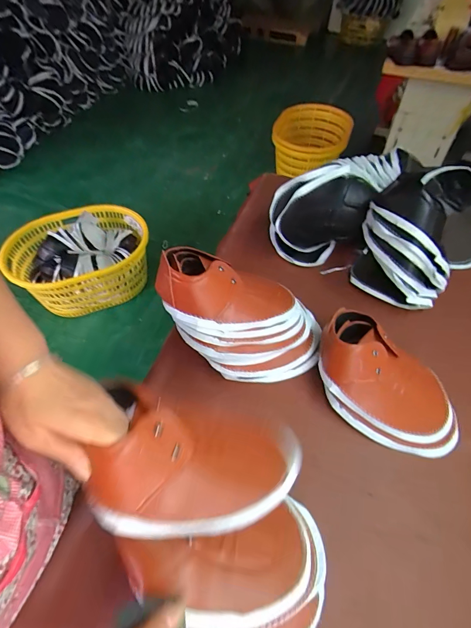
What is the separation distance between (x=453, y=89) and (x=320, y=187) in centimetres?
182.4

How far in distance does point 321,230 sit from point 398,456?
18.66 inches

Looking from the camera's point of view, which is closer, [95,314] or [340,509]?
[340,509]

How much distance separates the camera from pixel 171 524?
312 millimetres

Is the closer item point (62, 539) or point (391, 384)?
point (62, 539)

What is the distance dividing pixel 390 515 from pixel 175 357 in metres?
0.42

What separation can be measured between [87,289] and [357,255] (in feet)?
3.71

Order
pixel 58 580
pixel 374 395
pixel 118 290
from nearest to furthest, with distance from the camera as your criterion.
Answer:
pixel 58 580 < pixel 374 395 < pixel 118 290

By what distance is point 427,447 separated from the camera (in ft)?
1.79

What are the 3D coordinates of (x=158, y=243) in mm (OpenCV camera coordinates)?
(-450, -412, 1940)

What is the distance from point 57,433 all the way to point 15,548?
0.10 metres

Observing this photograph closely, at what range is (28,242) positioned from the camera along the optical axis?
1.60 metres

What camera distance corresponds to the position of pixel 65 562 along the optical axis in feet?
1.44

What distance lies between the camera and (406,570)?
45.0 centimetres

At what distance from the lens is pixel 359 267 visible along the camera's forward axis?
792mm

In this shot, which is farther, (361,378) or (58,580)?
(361,378)

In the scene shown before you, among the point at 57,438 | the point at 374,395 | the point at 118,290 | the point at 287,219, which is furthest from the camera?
the point at 118,290

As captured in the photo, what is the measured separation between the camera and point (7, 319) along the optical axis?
0.32 m

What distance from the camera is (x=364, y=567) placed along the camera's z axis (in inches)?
17.86

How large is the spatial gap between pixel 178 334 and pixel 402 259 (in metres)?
0.46

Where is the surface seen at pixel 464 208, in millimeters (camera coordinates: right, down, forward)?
(568, -261, 823)

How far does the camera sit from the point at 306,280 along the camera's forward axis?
0.81 metres

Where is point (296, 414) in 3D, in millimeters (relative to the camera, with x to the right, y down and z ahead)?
(106, 176, 581)
